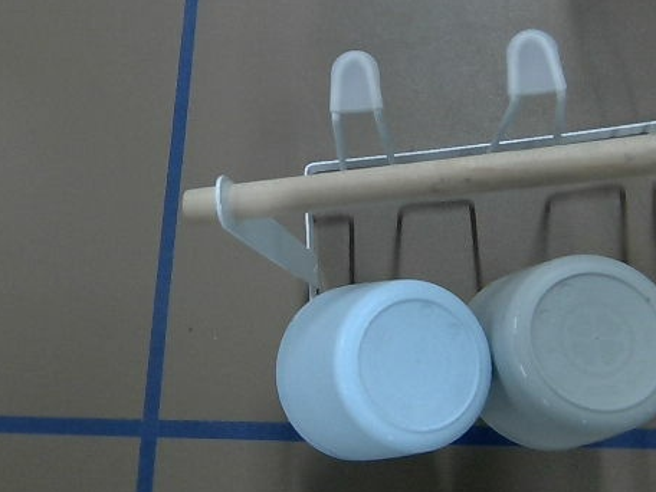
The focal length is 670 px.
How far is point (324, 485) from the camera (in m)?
0.36
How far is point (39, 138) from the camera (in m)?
0.46
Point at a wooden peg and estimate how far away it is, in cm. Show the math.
Location: (495, 179)
Edge pixels: (512, 151), (516, 187)
Size in pixels = √((516 - 512)² + (187 - 151)²) = 36 px
Real size ≈ 1.2 cm
Depth = focal length · real size / size in pixels = 670 · 1.2 / 36 = 22.3 cm
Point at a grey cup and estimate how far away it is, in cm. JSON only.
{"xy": [581, 351], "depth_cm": 21.3}
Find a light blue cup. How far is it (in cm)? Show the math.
Location: (383, 369)
Edge pixels: (372, 282), (394, 458)
Size in pixels = √((394 - 372)² + (458 - 282)²) = 177 px
Real size ≈ 5.9 cm
Depth = focal length · real size / size in pixels = 670 · 5.9 / 177 = 22.3 cm
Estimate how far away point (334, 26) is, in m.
0.45
